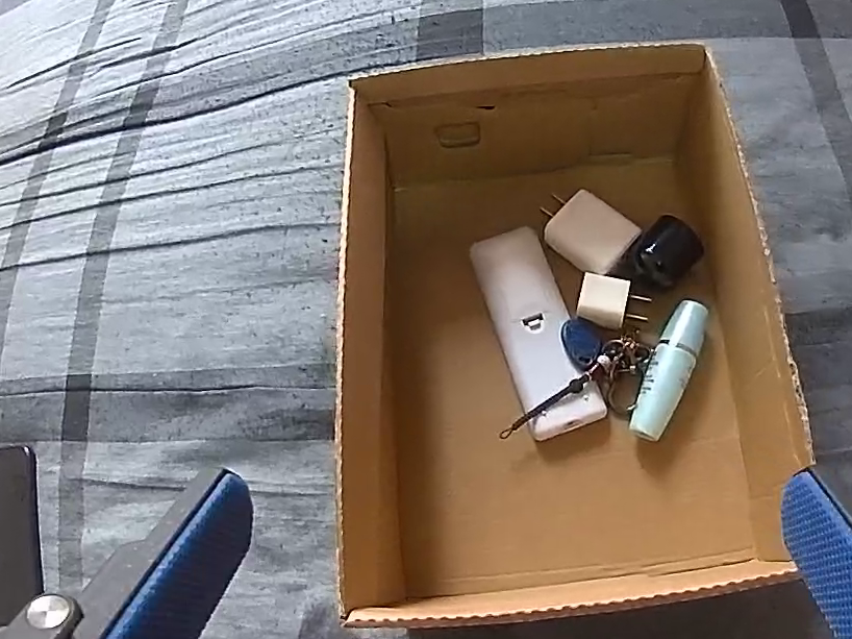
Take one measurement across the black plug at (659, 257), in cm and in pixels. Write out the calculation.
Actual span ≈ 5.2 cm
Endpoints: (634, 287), (689, 224)
Span in the image = √((689 − 634)² + (287 − 224)²) = 84 px
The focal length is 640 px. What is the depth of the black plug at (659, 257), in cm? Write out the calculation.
Distance = focal length × actual span / span in the image = 640 × 5.2 / 84 = 39.6 cm
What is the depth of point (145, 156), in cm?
49.6
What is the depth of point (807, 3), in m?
0.49
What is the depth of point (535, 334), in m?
0.38
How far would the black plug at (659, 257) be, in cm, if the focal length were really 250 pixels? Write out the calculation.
Distance = focal length × actual span / span in the image = 250 × 5.2 / 84 = 15.5 cm
